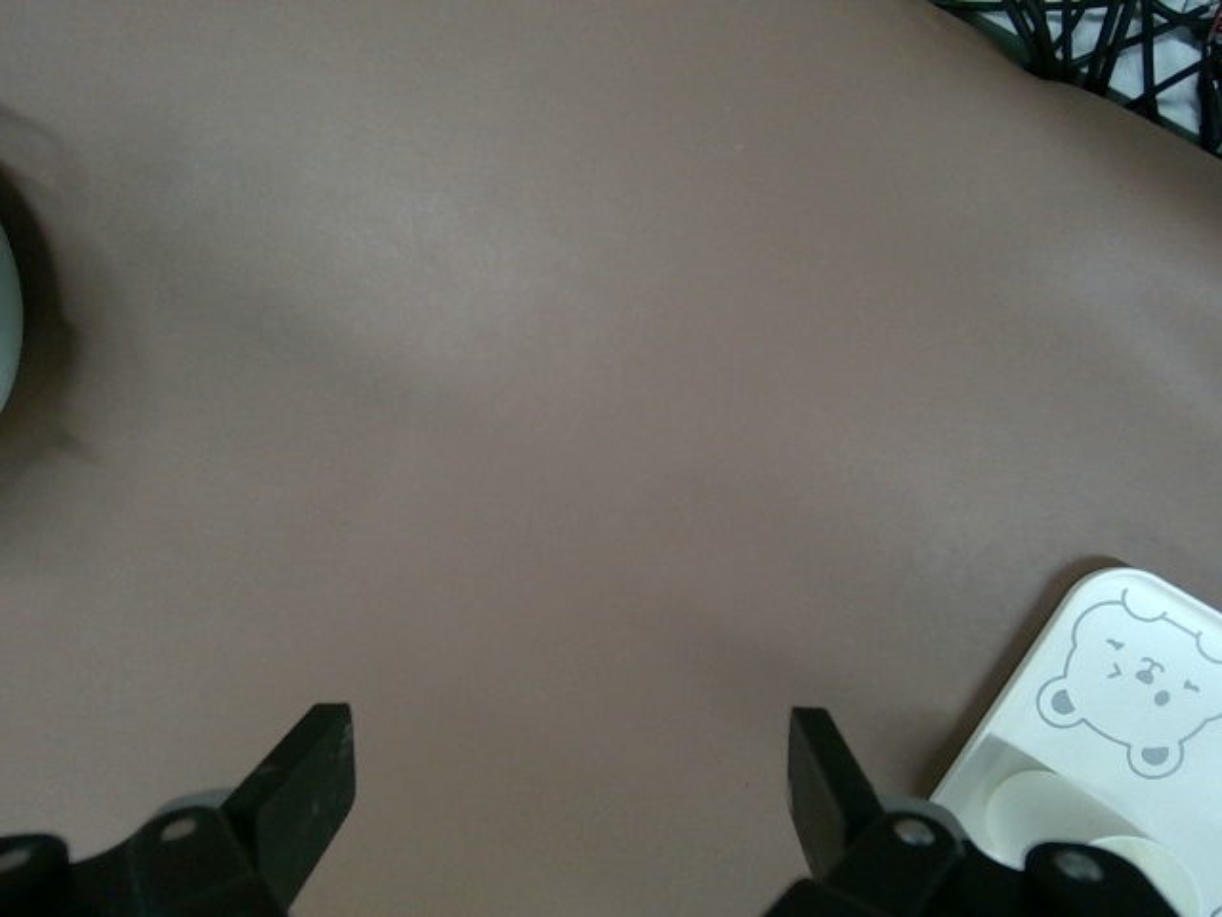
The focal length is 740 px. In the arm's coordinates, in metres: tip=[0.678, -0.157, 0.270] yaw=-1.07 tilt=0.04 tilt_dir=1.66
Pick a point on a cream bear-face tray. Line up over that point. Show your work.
Cream bear-face tray: at (1096, 749)
Going straight down, the gripper lands at: (618, 539)
Offset right in the image ≈ 0.279 m
Offset up in the image ≈ -0.128 m
Image right, in the arm's axes = (cos(yaw), sin(yaw)) = (cos(-1.07), sin(-1.07)) = (0.480, -0.877)
Image up, in the arm's axes = (-sin(yaw), cos(yaw)) = (0.877, 0.480)
Move = offset right × image right + offset up × image up = 0.279 × (0.480, -0.877) + (-0.128) × (0.877, 0.480) = (0.022, -0.306) m
Goal = tip + move = (0.678, -0.157) + (0.022, -0.306) = (0.700, -0.463) m
Distance to move = √(0.022² + (-0.306)²) = 0.307 m
Lined up to begin with (within 0.02 m)? 0.307 ≥ 0.02, so no
